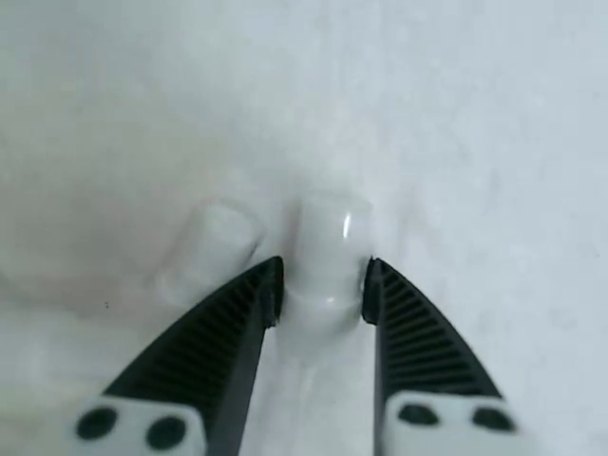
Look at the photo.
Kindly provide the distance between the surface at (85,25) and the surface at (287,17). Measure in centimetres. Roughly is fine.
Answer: 5 cm
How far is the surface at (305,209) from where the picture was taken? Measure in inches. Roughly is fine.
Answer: 5 in
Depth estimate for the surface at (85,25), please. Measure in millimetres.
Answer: 111 mm
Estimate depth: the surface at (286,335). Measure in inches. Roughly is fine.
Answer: 5 in
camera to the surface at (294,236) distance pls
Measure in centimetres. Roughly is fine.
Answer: 13 cm
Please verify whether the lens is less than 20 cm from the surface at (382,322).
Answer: Yes
